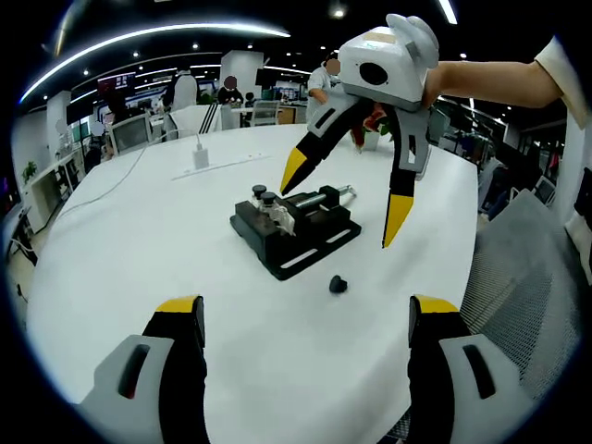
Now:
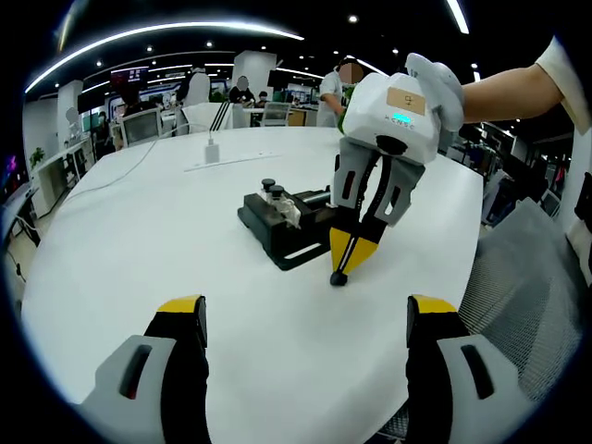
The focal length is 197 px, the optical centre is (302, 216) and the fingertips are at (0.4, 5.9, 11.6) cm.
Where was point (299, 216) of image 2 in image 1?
[293, 223]
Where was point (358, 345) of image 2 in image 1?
[359, 351]
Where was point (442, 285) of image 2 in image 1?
[441, 283]
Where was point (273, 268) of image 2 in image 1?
[269, 278]
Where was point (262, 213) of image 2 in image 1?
[254, 222]
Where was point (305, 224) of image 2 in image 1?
[300, 229]
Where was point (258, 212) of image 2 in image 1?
[250, 221]
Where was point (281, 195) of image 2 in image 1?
[273, 202]
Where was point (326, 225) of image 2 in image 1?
[322, 227]
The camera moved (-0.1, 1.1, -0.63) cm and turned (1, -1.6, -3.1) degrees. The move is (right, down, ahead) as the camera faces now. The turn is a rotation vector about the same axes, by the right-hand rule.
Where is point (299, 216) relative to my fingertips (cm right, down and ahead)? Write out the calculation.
Same point in image 1: (293, 223)
Lens distortion: small
Corrected for the turn = (293, 223) rotated by (-1, 1.6, 3.1) degrees = (298, 226)
Shift in y = 226 − 216 = 10 px
Pixels from centre = 226 − 216 = 10 px
Depth = (focal length × move down − pixels from centre × move ahead) / shift = (197 × 1.1 − 10 × (-0.63)) / 10 = (216.7 − (-6.3)) / 10 = 223 / 10 = 22.3 cm
Right of the camera = (x − centre x) × depth / focal length = (299 − 302) × 22.3 / 197 = -0.3 cm
Down from the camera = (y − centre y) × depth / focal length = (216 − 216) × 22.3 / 197 = 0.0 cm
Offset = (right, down, depth) − fingertips = (-0.3, 0.0, 22.3) − (0.4, 5.9, 11.6) = (-0.7, -5.9, 10.7) cm
Is that point where the fingertips would close? no
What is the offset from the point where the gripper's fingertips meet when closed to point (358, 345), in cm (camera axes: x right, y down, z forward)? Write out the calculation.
Same point in image 1: (359, 351)
Lens distortion: too large to triangulate
Depth ≈ 13.7 cm
Right of the camera ≈ 4.8 cm
Down from the camera ≈ 11.0 cm
Offset = (right, down, depth) − fingertips = (4.8, 11.0, 13.7) − (0.4, 5.9, 11.6) = (4.4, 5.1, 2.1) cm
Is that point where the fingertips would close? no
